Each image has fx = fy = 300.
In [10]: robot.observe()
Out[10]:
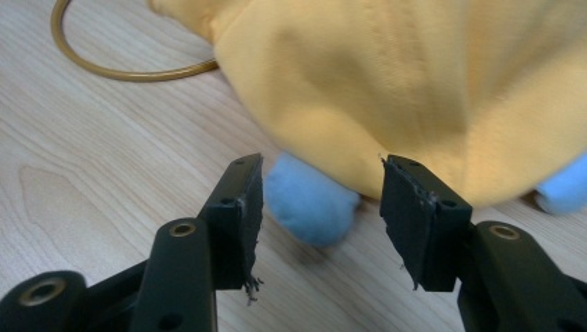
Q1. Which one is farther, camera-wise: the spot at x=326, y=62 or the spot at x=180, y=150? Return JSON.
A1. {"value": "spot at x=180, y=150"}

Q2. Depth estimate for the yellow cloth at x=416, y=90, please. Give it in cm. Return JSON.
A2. {"value_cm": 11.4}

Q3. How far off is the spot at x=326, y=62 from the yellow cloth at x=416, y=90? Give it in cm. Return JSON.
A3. {"value_cm": 3.6}

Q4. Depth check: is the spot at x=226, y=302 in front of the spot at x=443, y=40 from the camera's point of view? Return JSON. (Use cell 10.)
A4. {"value": false}

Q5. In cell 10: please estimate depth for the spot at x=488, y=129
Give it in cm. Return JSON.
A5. {"value_cm": 13.4}

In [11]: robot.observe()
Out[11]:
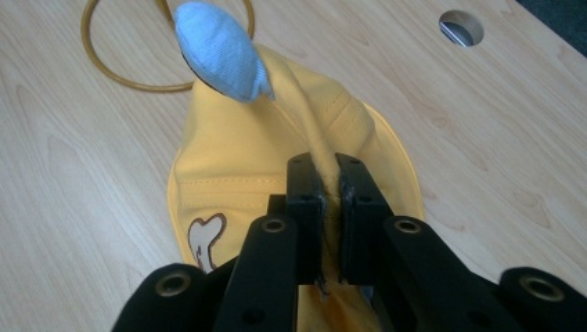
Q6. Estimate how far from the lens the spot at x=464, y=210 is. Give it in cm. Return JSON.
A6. {"value_cm": 25.4}

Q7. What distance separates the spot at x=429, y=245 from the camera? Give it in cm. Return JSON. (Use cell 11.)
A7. {"value_cm": 6.5}

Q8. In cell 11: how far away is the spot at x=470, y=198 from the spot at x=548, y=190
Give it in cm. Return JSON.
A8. {"value_cm": 7.7}

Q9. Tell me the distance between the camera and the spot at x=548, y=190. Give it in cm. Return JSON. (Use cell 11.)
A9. {"value_cm": 26.6}

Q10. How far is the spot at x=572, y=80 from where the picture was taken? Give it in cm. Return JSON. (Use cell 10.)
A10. {"value_cm": 12.4}

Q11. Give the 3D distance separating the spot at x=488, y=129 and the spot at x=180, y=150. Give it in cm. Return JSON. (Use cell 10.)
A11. {"value_cm": 15.1}

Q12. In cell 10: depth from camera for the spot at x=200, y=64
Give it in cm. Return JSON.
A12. {"value_cm": 19.0}

